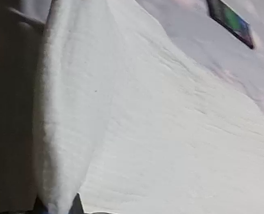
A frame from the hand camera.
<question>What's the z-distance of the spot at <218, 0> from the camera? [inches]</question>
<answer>I'd say 24in.</answer>
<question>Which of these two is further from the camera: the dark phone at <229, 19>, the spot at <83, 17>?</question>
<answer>It would be the dark phone at <229, 19>.</answer>
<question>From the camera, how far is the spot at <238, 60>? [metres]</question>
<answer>The camera is 0.57m from the spot at <238, 60>.</answer>
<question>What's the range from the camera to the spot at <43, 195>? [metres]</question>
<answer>It's 0.11m away.</answer>
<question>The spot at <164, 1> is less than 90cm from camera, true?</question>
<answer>yep</answer>
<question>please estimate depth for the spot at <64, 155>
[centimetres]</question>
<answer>Around 12cm.</answer>
